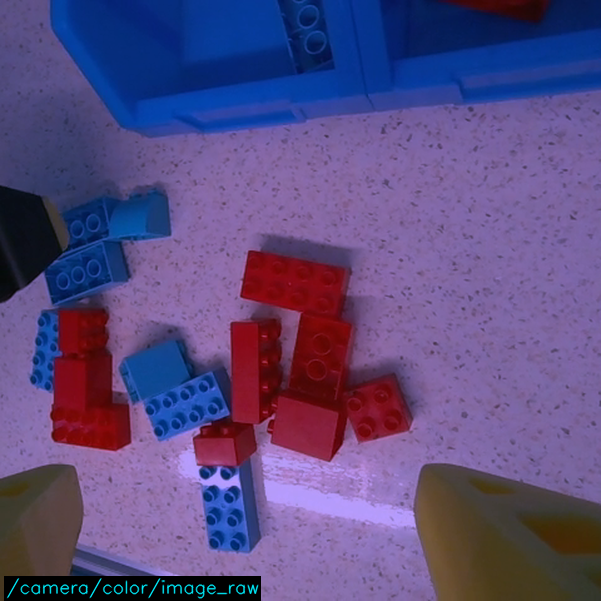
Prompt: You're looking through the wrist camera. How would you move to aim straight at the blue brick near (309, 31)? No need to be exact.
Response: 4 centimeters right, 9 centimeters up.

